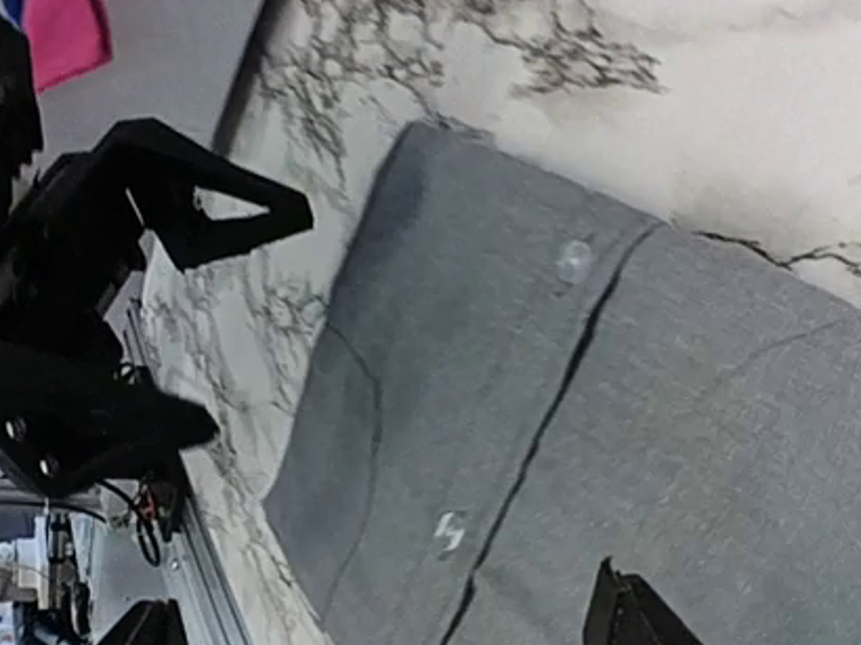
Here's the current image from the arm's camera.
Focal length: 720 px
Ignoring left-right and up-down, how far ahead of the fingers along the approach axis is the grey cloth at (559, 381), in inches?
About 3.7 in.

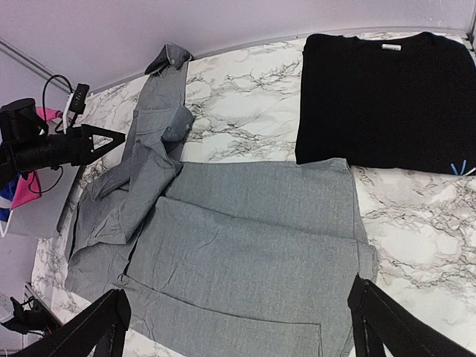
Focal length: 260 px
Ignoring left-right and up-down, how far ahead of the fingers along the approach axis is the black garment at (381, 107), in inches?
About 9.8 in.

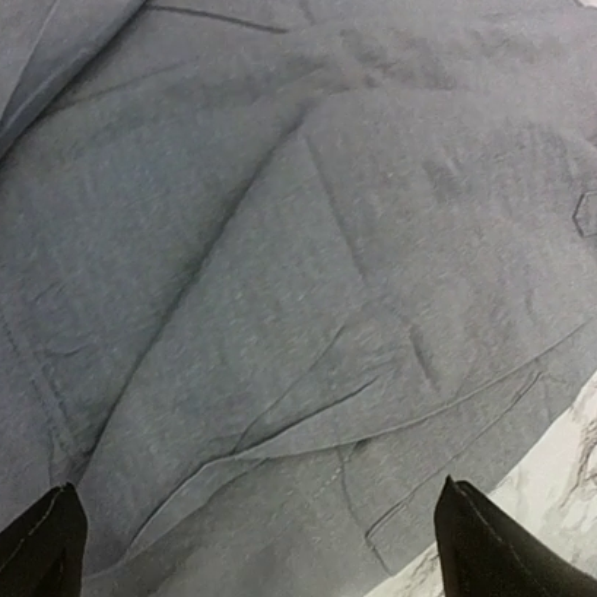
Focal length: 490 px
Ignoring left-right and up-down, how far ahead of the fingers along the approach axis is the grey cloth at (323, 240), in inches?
About 5.6 in.

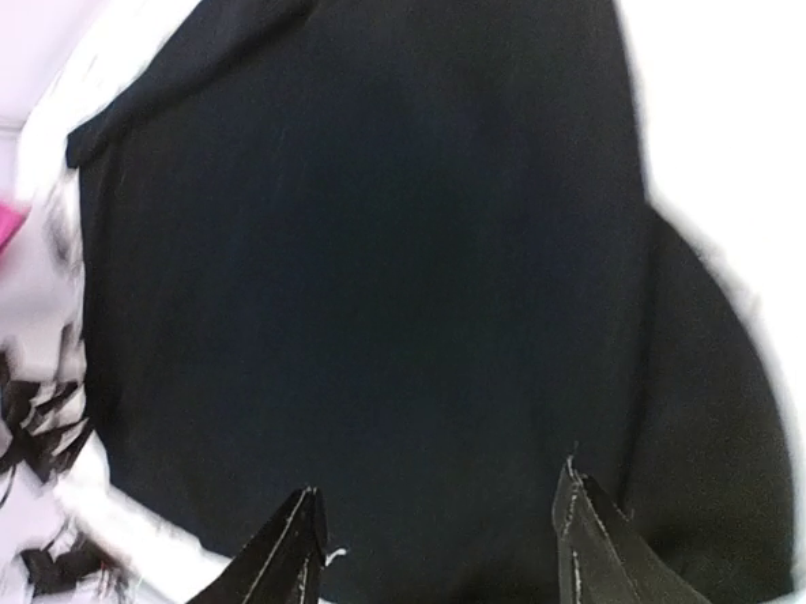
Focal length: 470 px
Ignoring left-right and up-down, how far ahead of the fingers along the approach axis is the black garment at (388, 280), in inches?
About 5.5 in.

